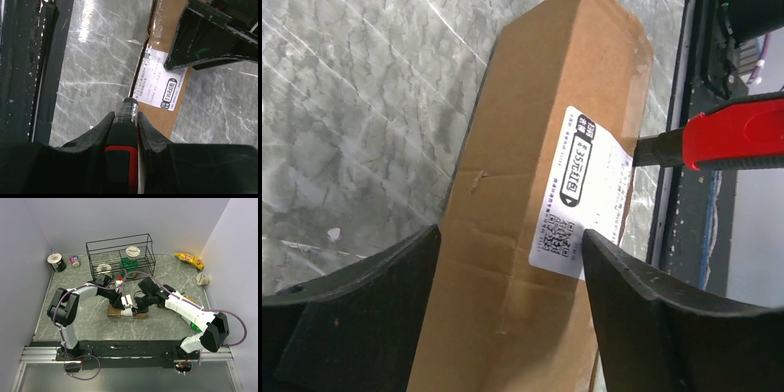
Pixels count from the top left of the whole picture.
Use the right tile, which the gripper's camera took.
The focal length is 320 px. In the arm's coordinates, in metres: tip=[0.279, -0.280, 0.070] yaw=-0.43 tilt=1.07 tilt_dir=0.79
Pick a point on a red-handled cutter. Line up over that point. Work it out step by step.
Red-handled cutter: at (735, 135)
Going straight down, the gripper lands at: (509, 236)
Gap right in the image ≈ 0.079 m
Gap up in the image ≈ 0.045 m
Image right, in the arm's axes = (cos(yaw), sin(yaw)) = (cos(-0.43), sin(-0.43)) = (0.909, -0.417)
Image up, in the arm's axes = (-sin(yaw), cos(yaw)) = (0.417, 0.909)
Move = gap right · image right + gap up · image up = 0.079 · (0.909, -0.417) + 0.045 · (0.417, 0.909) = (0.091, 0.008) m
New position = tip + move = (0.279, -0.280) + (0.091, 0.008) = (0.370, -0.272) m
Distance to move = √(0.091² + 0.008²) = 0.091 m
Lined up before moving (within 0.02 m)? 0.091 ≥ 0.02, so no
